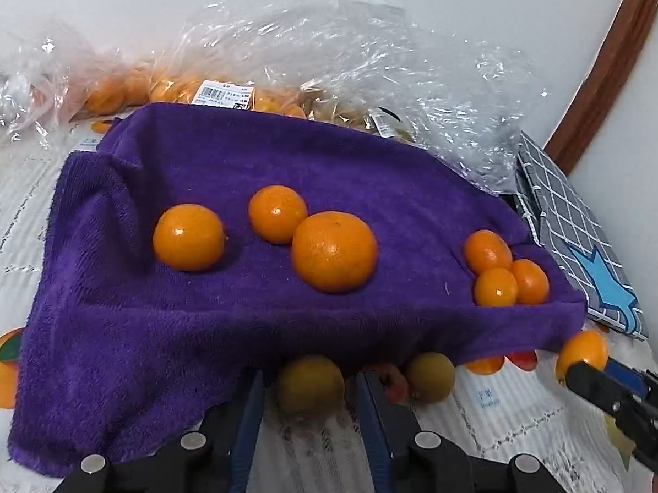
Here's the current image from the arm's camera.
Prompt: If this photo were flipped vertically, which side would the purple towel at (132, 346) be on, right or left?
Options: right | left
Response: left

Prompt: For the shortest reach from an image edge to the purple towel at (132, 346), should the arm enter from the left or right edge?
Options: left | right
Response: left

